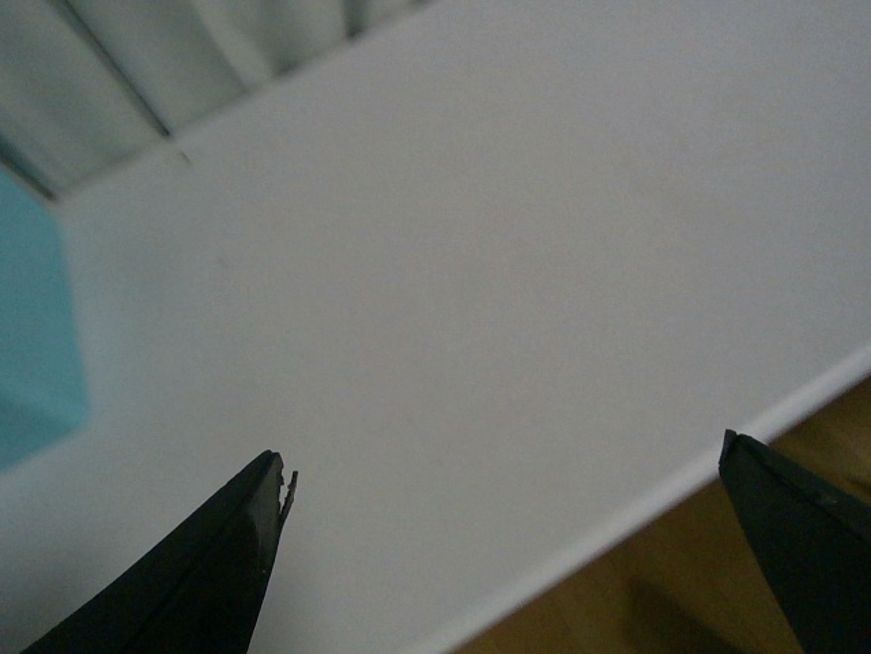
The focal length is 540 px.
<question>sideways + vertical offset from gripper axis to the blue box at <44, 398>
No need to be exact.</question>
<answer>Go 0.25 m left and 0.13 m down.</answer>
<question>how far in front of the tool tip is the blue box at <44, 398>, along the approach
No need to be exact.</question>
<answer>0.19 m in the pointing direction.</answer>
